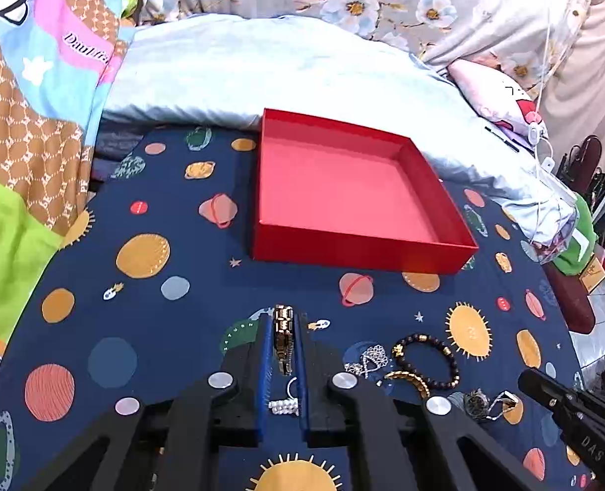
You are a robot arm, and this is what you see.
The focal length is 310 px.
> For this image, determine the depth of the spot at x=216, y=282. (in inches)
About 10 in from the camera.
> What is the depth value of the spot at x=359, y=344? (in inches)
I'd say 10 in.
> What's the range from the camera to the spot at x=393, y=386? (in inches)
Roughly 9 in from the viewpoint.
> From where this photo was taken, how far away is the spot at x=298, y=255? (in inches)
Maybe 11 in.
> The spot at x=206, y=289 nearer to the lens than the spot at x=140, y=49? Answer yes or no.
Yes
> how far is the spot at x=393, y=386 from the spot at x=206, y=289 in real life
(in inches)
approx 7 in
